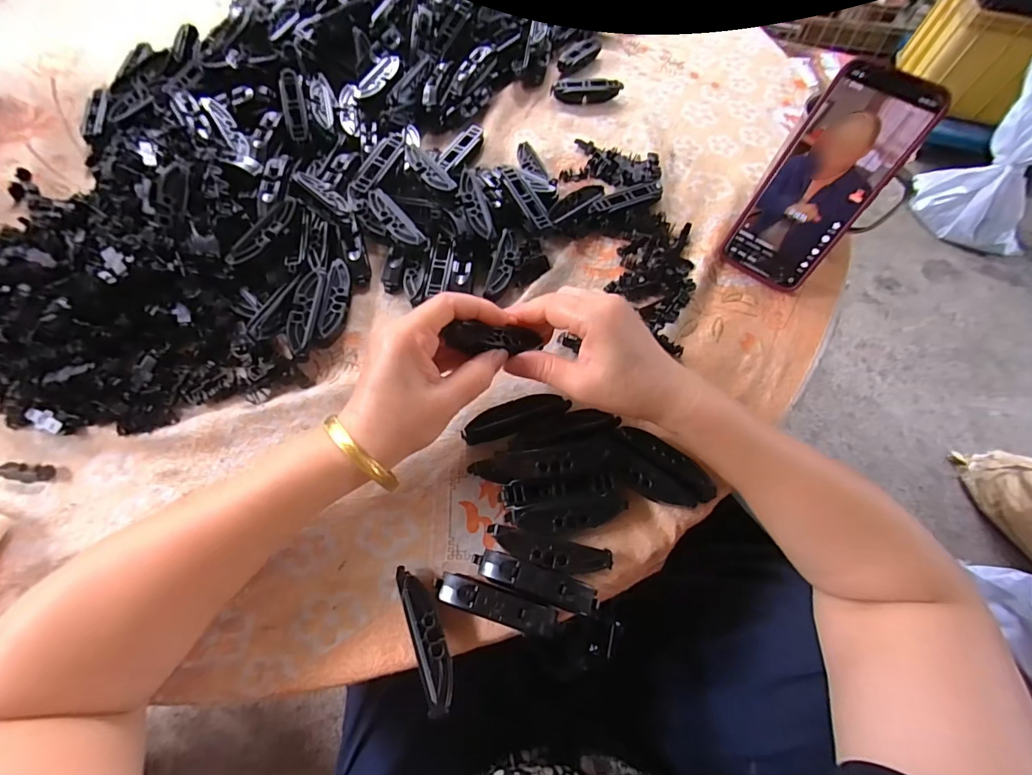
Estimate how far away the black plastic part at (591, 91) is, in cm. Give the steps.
Edge pixels: (551, 89), (623, 88)
Physical span across the line of sight ≈ 8.1 cm
Span in pixels = √((623 − 551)² + (89 − 88)²) = 72 px
Focal length ≈ 430 px
Distance = focal length × physical span / span in pixels = 430 × 8.1 / 72 = 48.4 cm
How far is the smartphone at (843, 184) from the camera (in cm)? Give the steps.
Edge pixels: (906, 72), (744, 272)
Physical span across the line of sight ≈ 20.5 cm
Span in pixels = √((906 − 744)² + (272 − 72)²) = 257 px
Distance = focal length × physical span / span in pixels = 430 × 20.5 / 257 = 34.3 cm
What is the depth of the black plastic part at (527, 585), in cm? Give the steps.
Edge pixels: (473, 560), (597, 604)
Physical span across the line of sight ≈ 8.4 cm
Span in pixels = √((597 − 473)² + (604 − 560)²) = 132 px
Distance = focal length × physical span / span in pixels = 430 × 8.4 / 132 = 27.4 cm
